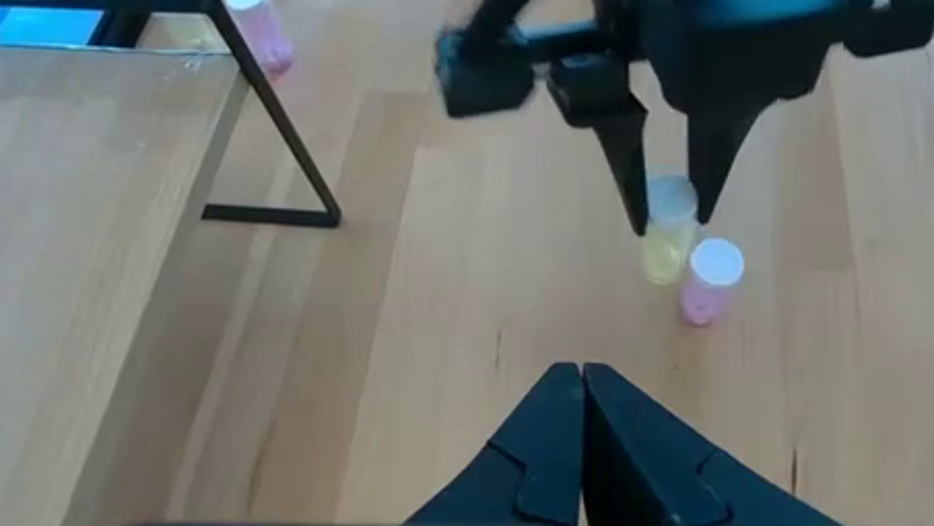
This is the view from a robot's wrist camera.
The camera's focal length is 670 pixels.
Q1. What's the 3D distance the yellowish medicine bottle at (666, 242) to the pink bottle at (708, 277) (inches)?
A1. 1.3 inches

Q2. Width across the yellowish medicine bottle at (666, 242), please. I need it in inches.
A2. 1.0 inches

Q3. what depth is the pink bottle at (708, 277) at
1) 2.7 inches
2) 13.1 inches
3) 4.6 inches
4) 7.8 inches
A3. 2

